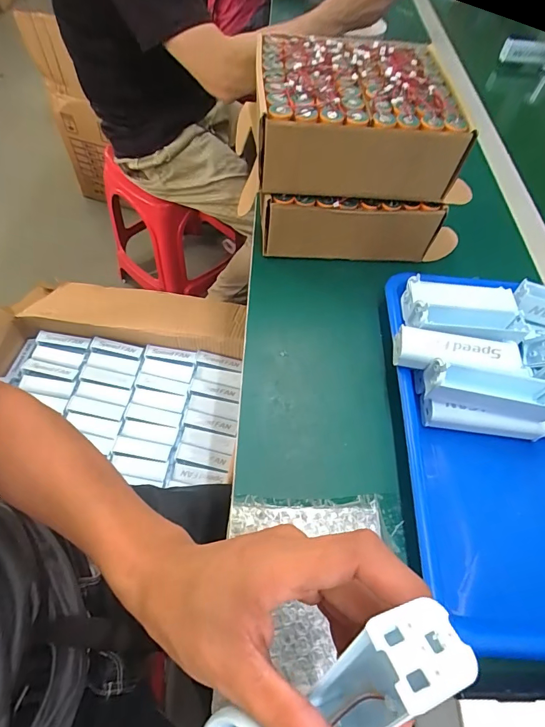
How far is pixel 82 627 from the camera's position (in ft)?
1.216

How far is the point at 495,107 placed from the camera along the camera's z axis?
117.0 cm

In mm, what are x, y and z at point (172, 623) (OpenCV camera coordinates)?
(-48, 126, 192)

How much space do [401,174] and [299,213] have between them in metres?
0.102

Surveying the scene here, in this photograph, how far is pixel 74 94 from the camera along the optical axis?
123.2 centimetres

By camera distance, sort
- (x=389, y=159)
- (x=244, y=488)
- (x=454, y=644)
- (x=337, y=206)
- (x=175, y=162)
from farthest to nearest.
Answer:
(x=175, y=162) → (x=337, y=206) → (x=389, y=159) → (x=244, y=488) → (x=454, y=644)

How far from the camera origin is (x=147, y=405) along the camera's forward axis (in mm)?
749

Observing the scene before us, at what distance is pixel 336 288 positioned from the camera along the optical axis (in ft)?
1.419

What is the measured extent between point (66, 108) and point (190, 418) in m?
1.251

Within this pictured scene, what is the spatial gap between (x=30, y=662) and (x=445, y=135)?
1.861ft

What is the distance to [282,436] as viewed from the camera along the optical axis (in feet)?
1.151

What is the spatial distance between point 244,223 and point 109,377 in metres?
0.493

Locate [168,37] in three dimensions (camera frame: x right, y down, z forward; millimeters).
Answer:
(-156, -486, 592)

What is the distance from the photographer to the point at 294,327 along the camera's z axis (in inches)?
16.32

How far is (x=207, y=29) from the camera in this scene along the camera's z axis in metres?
0.587

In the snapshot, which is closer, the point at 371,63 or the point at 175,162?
the point at 371,63

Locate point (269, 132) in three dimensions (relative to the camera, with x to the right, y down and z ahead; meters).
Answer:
(-0.003, -0.203, 0.350)

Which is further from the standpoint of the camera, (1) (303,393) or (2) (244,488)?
(1) (303,393)

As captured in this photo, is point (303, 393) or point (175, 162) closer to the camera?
point (303, 393)

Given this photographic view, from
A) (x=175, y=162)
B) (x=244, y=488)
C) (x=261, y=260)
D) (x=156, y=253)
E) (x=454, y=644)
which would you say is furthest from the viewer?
(x=156, y=253)

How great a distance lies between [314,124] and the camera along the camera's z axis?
340mm

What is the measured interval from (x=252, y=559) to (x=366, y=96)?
1.283 ft

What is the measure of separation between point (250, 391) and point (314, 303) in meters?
0.127
